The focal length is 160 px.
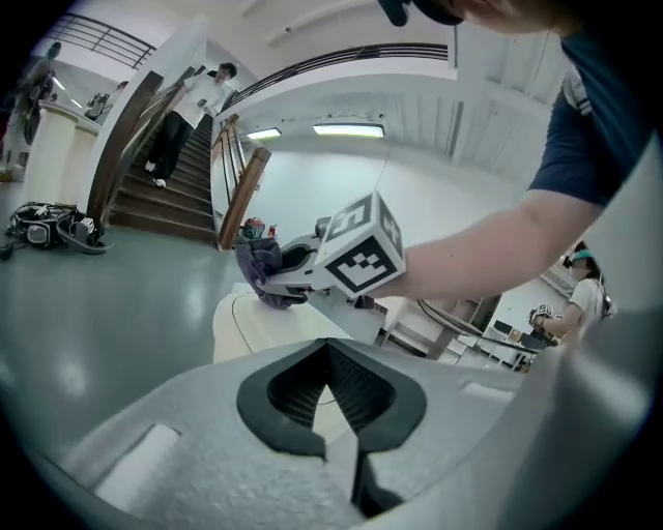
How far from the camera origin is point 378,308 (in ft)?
6.824

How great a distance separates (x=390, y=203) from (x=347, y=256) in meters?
2.315

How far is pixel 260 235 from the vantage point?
2.634 meters

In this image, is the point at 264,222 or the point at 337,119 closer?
the point at 337,119

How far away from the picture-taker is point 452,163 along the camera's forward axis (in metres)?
1.701

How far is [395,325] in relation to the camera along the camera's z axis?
6.157 feet

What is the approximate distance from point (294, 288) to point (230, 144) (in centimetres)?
325.5

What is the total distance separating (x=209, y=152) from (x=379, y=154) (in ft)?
10.308

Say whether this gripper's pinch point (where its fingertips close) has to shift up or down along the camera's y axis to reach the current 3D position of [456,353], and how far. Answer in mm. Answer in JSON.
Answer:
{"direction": "down", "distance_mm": 944}

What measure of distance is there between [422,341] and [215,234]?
9.429 ft

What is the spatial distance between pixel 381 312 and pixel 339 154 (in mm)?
2747

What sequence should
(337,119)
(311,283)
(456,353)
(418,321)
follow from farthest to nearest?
(337,119)
(418,321)
(456,353)
(311,283)

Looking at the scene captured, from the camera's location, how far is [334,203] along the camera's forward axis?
248.1cm

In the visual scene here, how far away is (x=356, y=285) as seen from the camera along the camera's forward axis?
0.145 meters

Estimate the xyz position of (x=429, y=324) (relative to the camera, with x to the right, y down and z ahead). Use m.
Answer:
(1.255, 0.781, 1.698)

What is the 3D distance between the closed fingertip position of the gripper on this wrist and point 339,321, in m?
1.322

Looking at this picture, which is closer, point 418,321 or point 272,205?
point 418,321

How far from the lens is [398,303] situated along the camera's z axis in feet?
6.426

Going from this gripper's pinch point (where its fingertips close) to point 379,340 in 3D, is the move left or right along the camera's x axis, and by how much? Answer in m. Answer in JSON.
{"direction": "right", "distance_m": 0.598}

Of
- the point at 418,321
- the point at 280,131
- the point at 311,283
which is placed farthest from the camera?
the point at 280,131

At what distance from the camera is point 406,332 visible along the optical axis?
1810 millimetres

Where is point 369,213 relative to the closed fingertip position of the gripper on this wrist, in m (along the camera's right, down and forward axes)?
(0.024, -0.093, 0.011)

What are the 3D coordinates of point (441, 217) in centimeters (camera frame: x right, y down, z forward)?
(149.5, -59.6, 178.3)

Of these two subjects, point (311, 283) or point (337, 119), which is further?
point (337, 119)

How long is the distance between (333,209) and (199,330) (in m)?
2.347

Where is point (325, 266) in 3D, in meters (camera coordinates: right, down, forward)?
(-0.003, 0.003, 0.131)

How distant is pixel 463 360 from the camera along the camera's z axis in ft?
4.051
